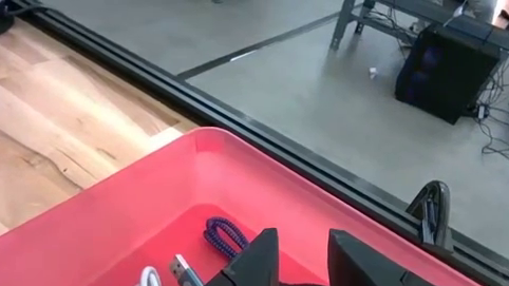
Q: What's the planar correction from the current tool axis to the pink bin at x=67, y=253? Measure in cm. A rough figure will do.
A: 13 left, then 5 down
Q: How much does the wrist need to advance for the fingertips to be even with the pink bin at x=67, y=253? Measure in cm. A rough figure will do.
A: 7
